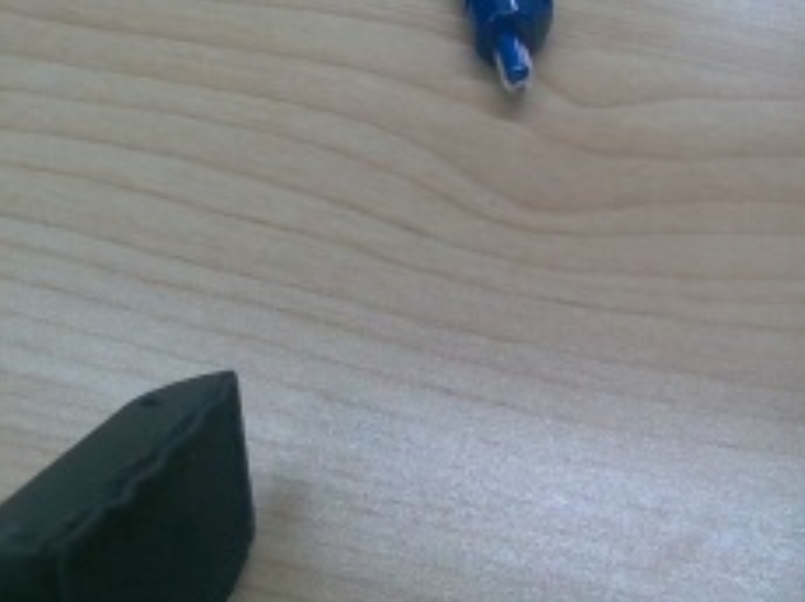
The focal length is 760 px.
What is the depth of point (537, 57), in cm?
14.1
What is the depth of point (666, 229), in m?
0.12
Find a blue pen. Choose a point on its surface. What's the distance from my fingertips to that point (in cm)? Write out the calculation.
Where the fingertips would meet: pixel (576, 407), depth ≈ 11.2 cm
Blue pen: pixel (509, 1), depth ≈ 13.6 cm
Ahead = object depth - fingertip depth = 13.6 - 11.2 = 2.4 cm
Right of the fingertips ≈ -1.0 cm
Down from the fingertips ≈ -7.1 cm
Distance = √(ahead² + right² + down²) = √(2.4² + (-1.0)² + (-7.1)²) = 7.6 cm
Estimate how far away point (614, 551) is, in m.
0.10
